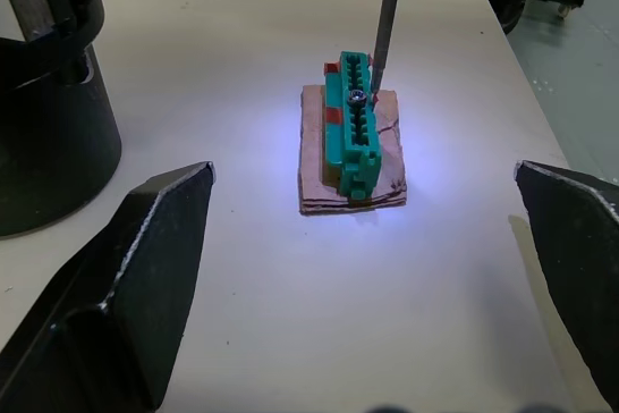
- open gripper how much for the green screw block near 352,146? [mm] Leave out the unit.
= 13
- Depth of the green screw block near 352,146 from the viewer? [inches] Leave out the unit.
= 4.0
